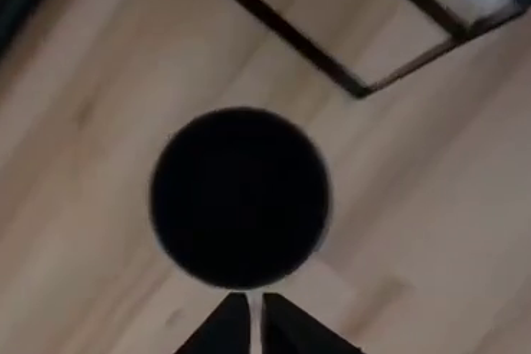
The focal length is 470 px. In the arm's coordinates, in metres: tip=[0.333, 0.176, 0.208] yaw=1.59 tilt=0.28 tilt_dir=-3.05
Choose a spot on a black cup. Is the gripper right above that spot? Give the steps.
Black cup: pixel (265, 241)
Where the gripper would land: (250, 277)
Gap right in the image: about 0.005 m
Gap up in the image: about 0.014 m
Image right, in the arm's axes = (cos(yaw), sin(yaw)) = (cos(1.59), sin(1.59)) = (-0.019, 1.000)
Image up, in the arm's axes = (-sin(yaw), cos(yaw)) = (-1.000, -0.019)
Move = gap right * image right + gap up * image up = 0.005 * (-0.019, 1.000) + 0.014 * (-1.000, -0.019) = (-0.014, 0.005) m
Target = tip + move = (0.333, 0.176) + (-0.014, 0.005) = (0.319, 0.181) m
Distance to move = sqrt((-0.014)^2 + 0.005^2) = 0.015 m
Lined up (within 0.02 m)? 0.015 < 0.02, so yes
